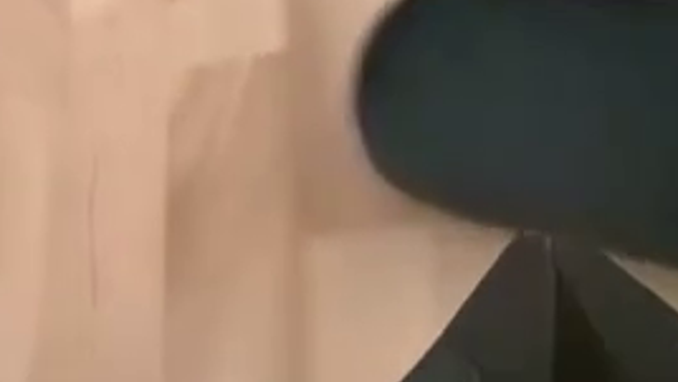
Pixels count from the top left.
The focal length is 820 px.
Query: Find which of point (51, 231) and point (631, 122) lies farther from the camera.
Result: point (51, 231)
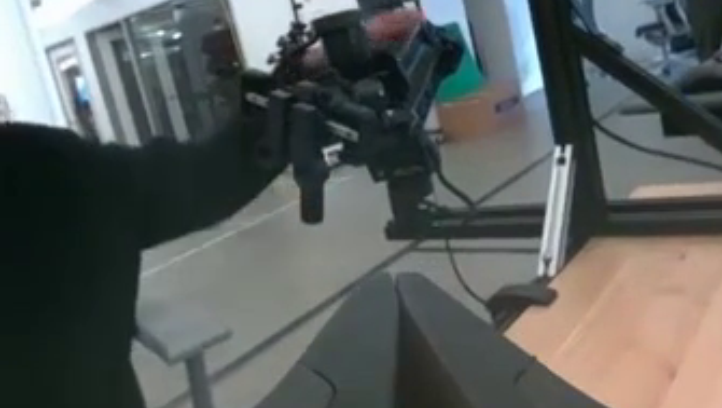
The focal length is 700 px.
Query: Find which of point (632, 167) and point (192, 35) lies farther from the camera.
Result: point (192, 35)
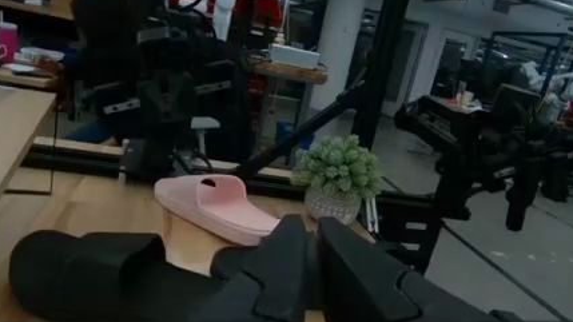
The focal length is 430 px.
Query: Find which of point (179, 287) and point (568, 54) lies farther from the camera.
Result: point (568, 54)
